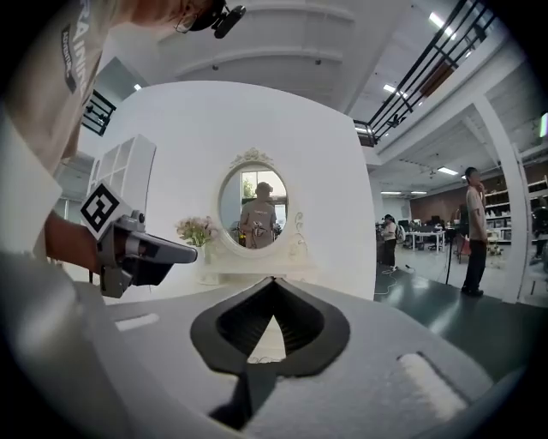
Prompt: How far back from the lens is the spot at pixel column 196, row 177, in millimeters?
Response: 829 millimeters

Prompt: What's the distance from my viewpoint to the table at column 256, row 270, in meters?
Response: 0.705 meters

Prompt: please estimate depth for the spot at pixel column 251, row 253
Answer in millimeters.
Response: 765 millimeters

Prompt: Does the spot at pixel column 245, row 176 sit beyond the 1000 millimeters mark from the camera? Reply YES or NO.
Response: NO

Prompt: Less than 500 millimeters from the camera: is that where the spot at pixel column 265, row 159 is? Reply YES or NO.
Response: NO

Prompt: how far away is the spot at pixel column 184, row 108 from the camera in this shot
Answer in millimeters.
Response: 906 millimeters

